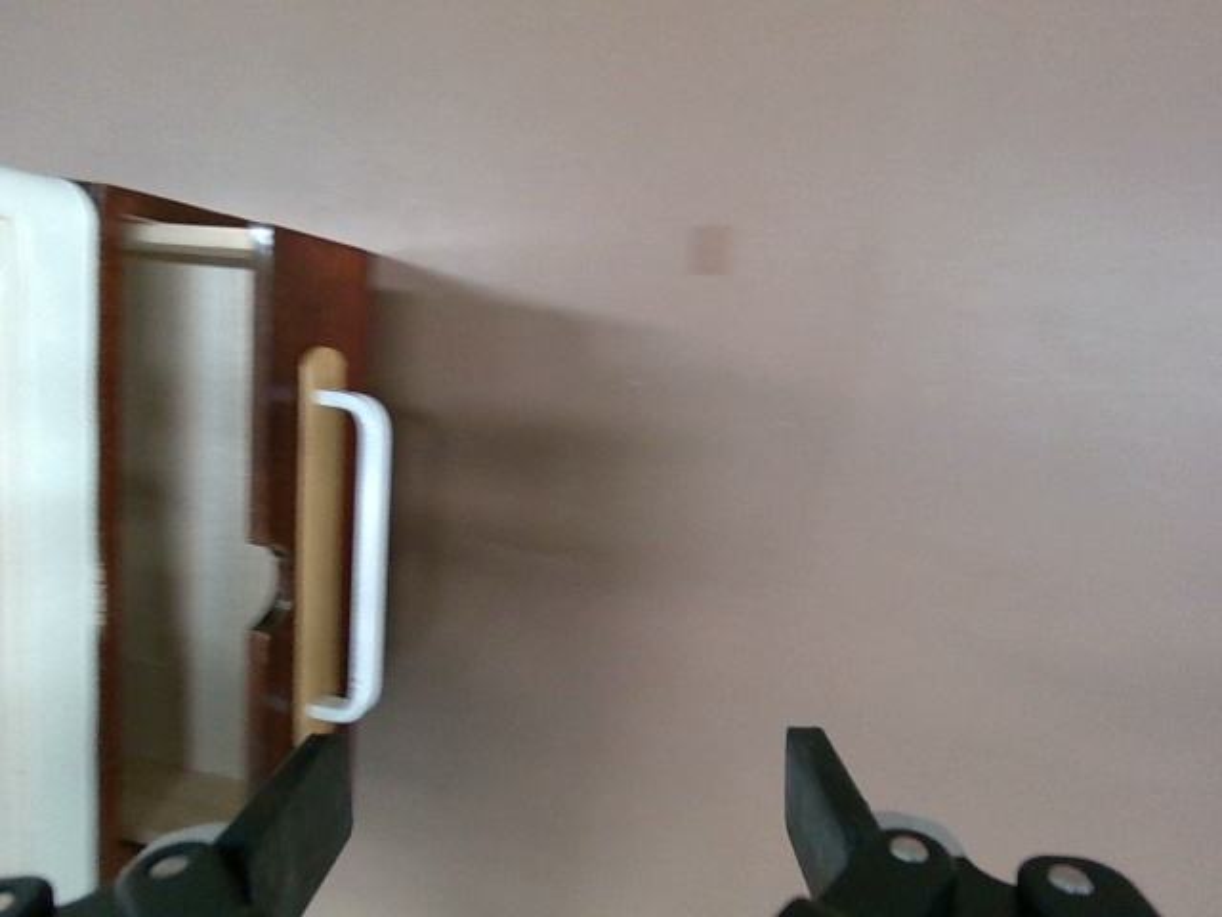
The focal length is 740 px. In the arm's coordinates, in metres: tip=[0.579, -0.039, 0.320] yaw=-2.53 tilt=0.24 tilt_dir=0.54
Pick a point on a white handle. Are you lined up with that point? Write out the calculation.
White handle: at (367, 640)
Going straight down, the gripper lands at: (714, 477)
Offset right in the picture ≈ -0.175 m
Offset up in the picture ≈ -0.076 m
Picture right, in the arm's axes = (cos(yaw), sin(yaw)) = (cos(-2.53), sin(-2.53)) = (-0.819, -0.574)
Picture up, in the arm's axes = (-sin(yaw), cos(yaw)) = (0.574, -0.819)
Move = offset right * picture right + offset up * picture up = -0.175 * (-0.819, -0.574) + (-0.076) * (0.574, -0.819) = (0.100, 0.163) m
Goal = tip + move = (0.579, -0.039) + (0.100, 0.163) = (0.679, 0.124) m
Length of the move = sqrt(0.100^2 + 0.163^2) = 0.191 m
Lined up (within 0.02 m)? 0.191 >= 0.02, so no
